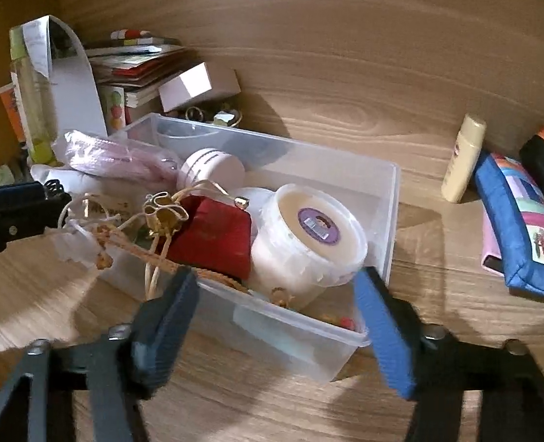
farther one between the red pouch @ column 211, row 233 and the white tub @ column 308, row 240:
The red pouch
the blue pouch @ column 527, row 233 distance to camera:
7.0 inches
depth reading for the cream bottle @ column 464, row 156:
10.5 inches
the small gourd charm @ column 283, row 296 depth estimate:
6.5 inches
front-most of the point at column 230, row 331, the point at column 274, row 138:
The point at column 230, row 331
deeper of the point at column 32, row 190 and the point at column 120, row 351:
The point at column 32, row 190
